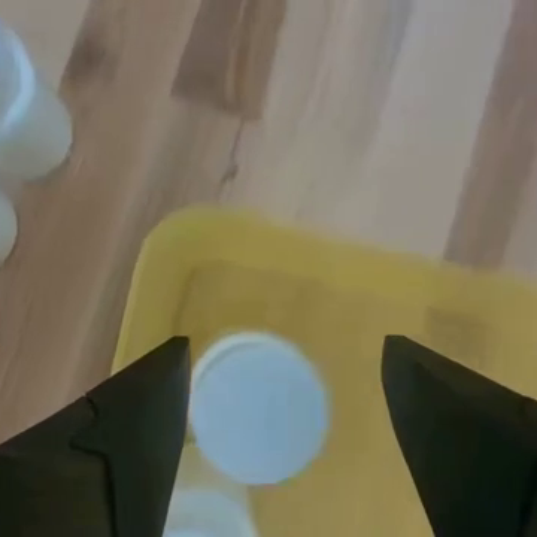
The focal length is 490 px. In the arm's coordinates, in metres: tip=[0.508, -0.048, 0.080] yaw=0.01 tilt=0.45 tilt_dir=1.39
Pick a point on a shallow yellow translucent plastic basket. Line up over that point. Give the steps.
Shallow yellow translucent plastic basket: at (234, 273)
Where the gripper would land: (276, 347)
Gap right in the image ≈ -0.007 m
Gap up in the image ≈ 0.025 m
Image right, in the arm's axes = (cos(yaw), sin(yaw)) = (cos(0.01), sin(0.01)) = (1.000, 0.010)
Image up, in the arm's axes = (-sin(yaw), cos(yaw)) = (-0.010, 1.000)
Move = gap right × image right + gap up × image up = -0.007 × (1.000, 0.010) + 0.025 × (-0.010, 1.000) = (-0.007, 0.025) m
New position = tip + move = (0.508, -0.048) + (-0.007, 0.025) = (0.501, -0.023) m
Distance to move = √((-0.007)² + 0.025²) = 0.026 m
Lined up already (within 0.02 m)? 0.026 ≥ 0.02, so no
